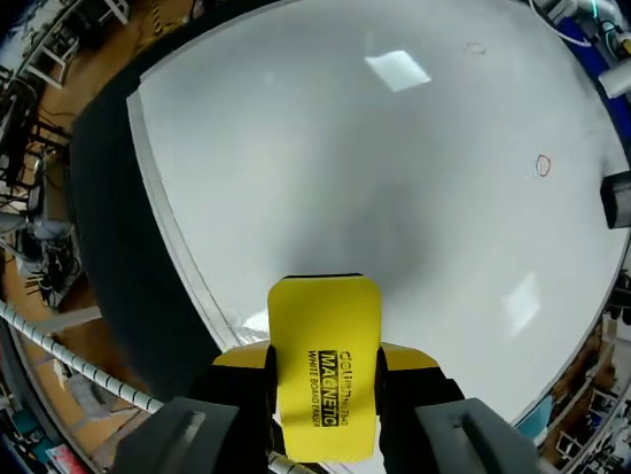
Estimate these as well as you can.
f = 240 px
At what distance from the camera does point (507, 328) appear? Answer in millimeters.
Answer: Estimated at 159 mm.
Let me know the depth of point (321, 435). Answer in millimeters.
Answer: I'd estimate 83 mm.
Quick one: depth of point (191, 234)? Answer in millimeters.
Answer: 167 mm from the camera.
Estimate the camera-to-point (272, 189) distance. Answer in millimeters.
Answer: Its depth is about 168 mm.
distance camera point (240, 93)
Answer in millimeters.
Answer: About 173 mm from the camera.
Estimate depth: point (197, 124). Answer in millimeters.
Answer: Its depth is about 172 mm.
